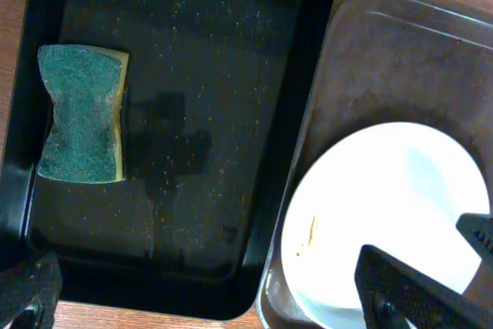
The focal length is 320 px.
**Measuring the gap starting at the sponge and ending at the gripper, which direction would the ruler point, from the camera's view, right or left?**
right

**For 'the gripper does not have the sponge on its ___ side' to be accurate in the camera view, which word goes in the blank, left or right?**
right

